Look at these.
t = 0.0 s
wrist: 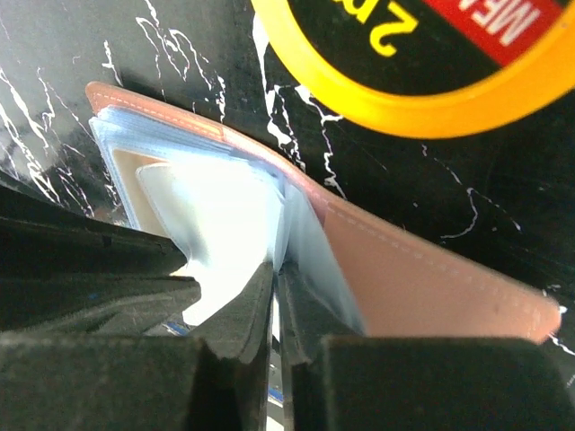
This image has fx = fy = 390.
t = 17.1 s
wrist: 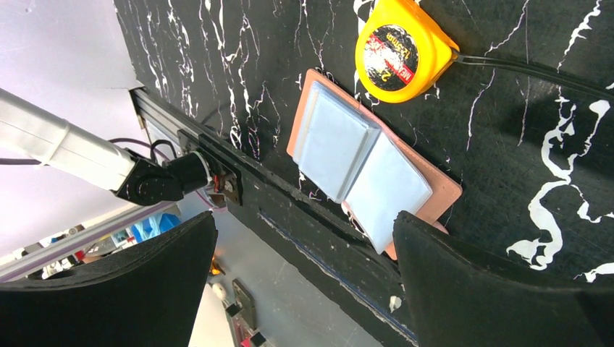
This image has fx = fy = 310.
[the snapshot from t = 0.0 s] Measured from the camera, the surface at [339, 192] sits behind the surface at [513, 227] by 2.4 centimetres.
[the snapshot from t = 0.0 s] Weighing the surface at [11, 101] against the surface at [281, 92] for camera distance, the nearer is the surface at [281, 92].
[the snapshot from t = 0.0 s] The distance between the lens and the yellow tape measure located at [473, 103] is 5.6 centimetres.
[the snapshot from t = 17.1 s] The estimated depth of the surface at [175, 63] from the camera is 47.9 centimetres.
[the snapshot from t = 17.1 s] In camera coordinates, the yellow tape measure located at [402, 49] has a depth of 18.7 centimetres.
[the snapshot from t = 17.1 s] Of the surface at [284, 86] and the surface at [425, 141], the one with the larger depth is the surface at [284, 86].
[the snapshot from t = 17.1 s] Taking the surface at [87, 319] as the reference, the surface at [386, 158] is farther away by 18.3 centimetres.
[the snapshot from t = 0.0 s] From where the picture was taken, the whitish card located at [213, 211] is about 13.8 centimetres away.
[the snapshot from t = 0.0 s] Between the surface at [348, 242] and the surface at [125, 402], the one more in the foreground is the surface at [125, 402].
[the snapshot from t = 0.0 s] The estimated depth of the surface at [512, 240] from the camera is 9.1 centimetres.
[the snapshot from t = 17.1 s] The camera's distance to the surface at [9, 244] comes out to 66.0 centimetres.
